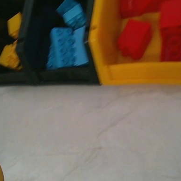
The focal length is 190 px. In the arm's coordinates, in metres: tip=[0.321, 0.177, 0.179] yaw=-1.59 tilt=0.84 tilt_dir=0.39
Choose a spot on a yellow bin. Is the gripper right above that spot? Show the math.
Yellow bin: at (149, 76)
Going straight down, the gripper lands at: (146, 163)
Gap right in the picture ≈ 0.020 m
Gap up in the picture ≈ 0.102 m
Picture right, in the arm's axes = (cos(yaw), sin(yaw)) = (cos(-1.59), sin(-1.59)) = (-0.019, -1.000)
Picture up, in the arm's axes = (-sin(yaw), cos(yaw)) = (1.000, -0.019)
Move = gap right * picture right + gap up * picture up = 0.020 * (-0.019, -1.000) + 0.102 * (1.000, -0.019) = (0.102, -0.022) m
Goal = tip + move = (0.321, 0.177) + (0.102, -0.022) = (0.423, 0.155) m
Distance to move = sqrt(0.102^2 + (-0.022)^2) = 0.104 m
Lined up (within 0.02 m)? 0.104 >= 0.02, so no
